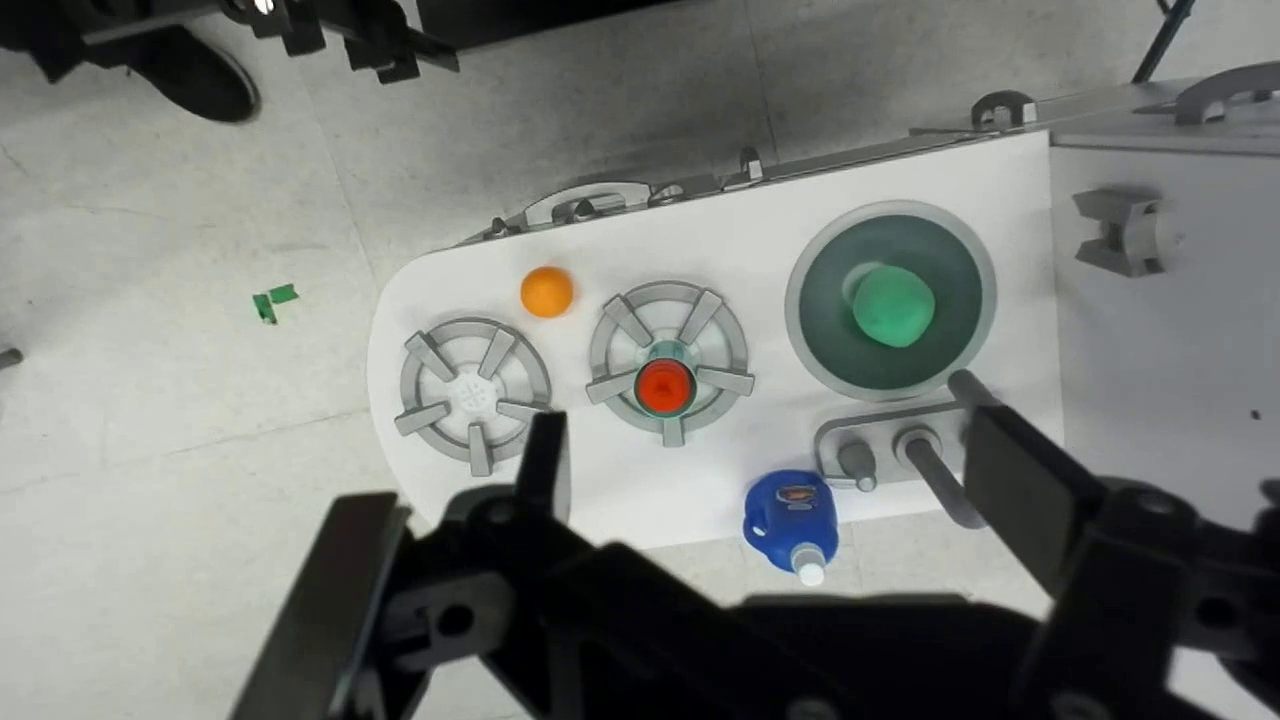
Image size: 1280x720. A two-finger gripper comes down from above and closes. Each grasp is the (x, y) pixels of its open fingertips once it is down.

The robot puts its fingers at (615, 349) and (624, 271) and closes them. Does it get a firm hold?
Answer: No

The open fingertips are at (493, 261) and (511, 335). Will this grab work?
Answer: No

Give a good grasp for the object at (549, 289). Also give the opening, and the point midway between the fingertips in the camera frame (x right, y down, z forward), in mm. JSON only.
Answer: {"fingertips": [[524, 261], [576, 316]], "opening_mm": 62, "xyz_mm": [-73, -59, 604]}

